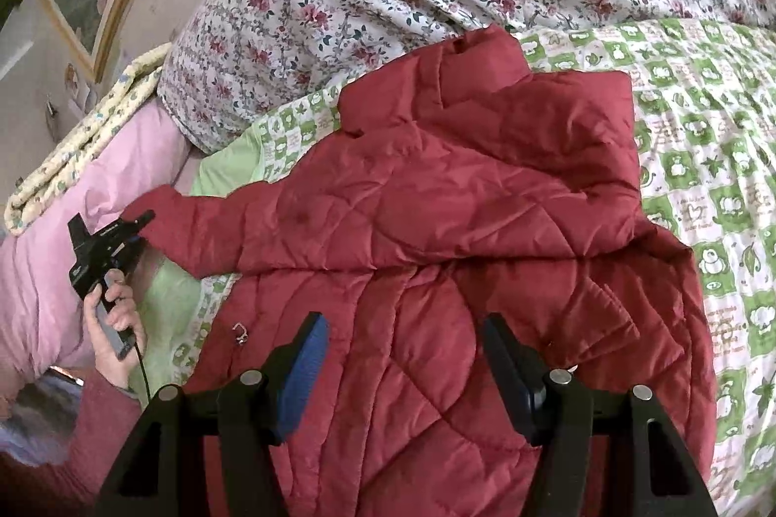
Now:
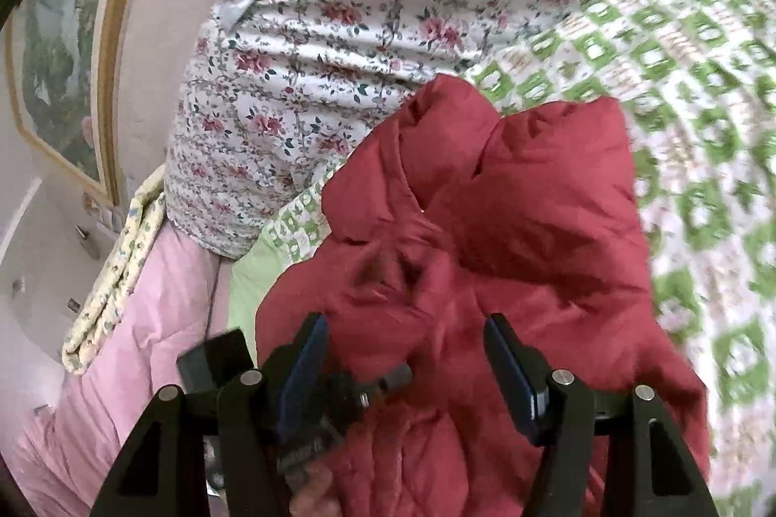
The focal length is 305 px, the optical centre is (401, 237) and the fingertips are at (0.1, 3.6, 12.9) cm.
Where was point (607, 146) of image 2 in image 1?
[622, 97]
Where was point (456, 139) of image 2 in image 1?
[495, 71]
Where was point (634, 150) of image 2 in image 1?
[633, 120]
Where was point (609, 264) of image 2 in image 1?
[612, 161]
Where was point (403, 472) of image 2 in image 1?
[395, 335]
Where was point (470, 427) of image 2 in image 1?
[479, 288]
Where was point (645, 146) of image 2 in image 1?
[643, 120]
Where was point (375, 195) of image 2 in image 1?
[402, 99]
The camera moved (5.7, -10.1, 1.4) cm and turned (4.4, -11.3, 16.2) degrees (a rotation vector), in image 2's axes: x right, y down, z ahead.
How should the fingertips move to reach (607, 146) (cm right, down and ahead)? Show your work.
Match in image 1: (622, 97)
Lens distortion: too large to triangulate
Estimated depth ~ 14.5 cm
Right of the camera ~ 12.2 cm
Down from the camera ~ -5.4 cm
Offset = (right, down, depth) - fingertips = (12.2, -5.4, 14.5) - (0.1, 3.6, 12.9) = (12.1, -9.0, 1.6) cm
Between the fingers? no
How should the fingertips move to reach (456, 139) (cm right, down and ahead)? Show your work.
Match in image 1: (495, 71)
Lens distortion: too large to triangulate
Estimated depth ~ 26.9 cm
Right of the camera ~ 5.1 cm
Down from the camera ~ -9.0 cm
Offset = (right, down, depth) - fingertips = (5.1, -9.0, 26.9) - (0.1, 3.6, 12.9) = (5.0, -12.6, 14.0) cm
Between the fingers? no
